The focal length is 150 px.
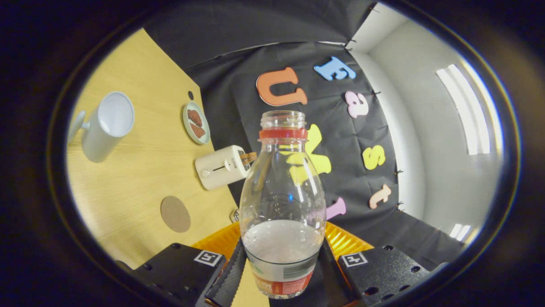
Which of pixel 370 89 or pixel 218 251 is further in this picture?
pixel 370 89

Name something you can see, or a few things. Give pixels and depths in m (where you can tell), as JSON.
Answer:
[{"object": "small plate", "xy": [196, 122], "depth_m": 0.578}, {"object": "white cup", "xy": [105, 126]}, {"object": "white toaster", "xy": [224, 166], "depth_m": 0.449}, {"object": "clear plastic bottle", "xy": [282, 198]}, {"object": "round brown coaster", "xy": [174, 214], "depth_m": 0.260}, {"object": "wooden table", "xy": [138, 175]}]

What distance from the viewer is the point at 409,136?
3.677 ft

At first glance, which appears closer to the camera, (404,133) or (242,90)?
(242,90)

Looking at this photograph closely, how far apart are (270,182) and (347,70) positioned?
1364 mm

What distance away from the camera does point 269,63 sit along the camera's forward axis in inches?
33.78

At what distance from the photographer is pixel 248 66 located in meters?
0.831

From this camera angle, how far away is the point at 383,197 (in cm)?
95.9

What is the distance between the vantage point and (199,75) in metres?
0.786

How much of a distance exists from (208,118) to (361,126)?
104.4 cm

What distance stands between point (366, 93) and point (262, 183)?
133.9 cm

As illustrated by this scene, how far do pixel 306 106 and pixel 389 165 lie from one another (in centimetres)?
91.4

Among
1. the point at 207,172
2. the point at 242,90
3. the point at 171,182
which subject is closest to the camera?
the point at 171,182

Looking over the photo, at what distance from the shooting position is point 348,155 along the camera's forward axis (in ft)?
3.055

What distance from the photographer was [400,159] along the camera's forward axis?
1066 mm

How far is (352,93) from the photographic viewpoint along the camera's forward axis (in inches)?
37.41

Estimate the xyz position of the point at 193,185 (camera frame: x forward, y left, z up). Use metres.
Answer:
(0.408, 0.249, -0.107)

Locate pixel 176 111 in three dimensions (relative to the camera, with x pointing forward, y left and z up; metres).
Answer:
(0.455, 0.362, 0.184)
